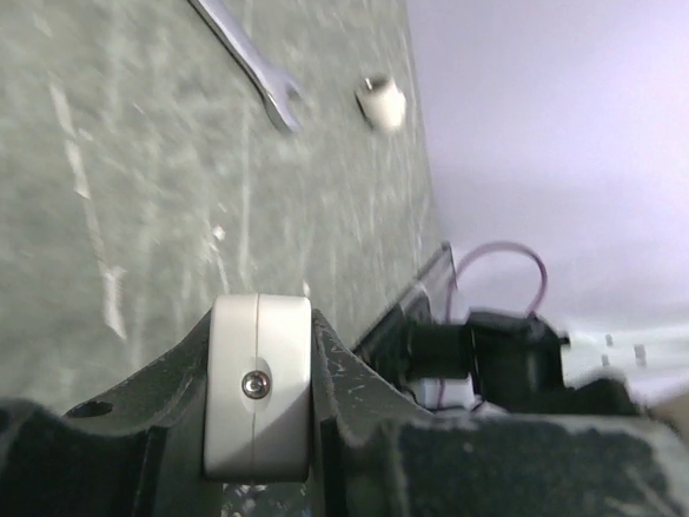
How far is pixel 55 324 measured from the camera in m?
0.188

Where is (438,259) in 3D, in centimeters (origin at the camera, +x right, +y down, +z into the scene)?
(13.1, 0.2, 73.7)

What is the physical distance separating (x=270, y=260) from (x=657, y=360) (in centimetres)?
35.6

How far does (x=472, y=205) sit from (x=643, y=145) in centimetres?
22.0

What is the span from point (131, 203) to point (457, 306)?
640 mm

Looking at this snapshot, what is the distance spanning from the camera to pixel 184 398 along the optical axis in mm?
80

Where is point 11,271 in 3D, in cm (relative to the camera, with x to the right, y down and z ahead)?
(-12.1, 0.5, 17.3)

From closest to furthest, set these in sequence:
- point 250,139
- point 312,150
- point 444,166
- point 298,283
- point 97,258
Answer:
point 97,258 < point 250,139 < point 298,283 < point 312,150 < point 444,166

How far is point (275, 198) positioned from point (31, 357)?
0.199m

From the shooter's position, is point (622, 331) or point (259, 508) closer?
point (259, 508)

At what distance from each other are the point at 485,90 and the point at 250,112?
0.486 meters

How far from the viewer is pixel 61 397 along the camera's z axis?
0.188 m

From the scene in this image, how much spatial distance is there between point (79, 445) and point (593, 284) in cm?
78.2

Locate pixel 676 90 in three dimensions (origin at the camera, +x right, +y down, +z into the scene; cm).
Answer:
(38.8, -19.8, 63.4)

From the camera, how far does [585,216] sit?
71.3 centimetres

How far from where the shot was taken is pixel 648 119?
0.653 meters

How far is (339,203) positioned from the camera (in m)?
0.444

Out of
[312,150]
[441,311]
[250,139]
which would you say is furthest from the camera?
[441,311]

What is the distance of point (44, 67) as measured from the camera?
19.1cm

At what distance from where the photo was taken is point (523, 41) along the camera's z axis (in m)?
0.685

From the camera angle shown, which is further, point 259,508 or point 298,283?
point 298,283

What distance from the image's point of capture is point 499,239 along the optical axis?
0.773 m
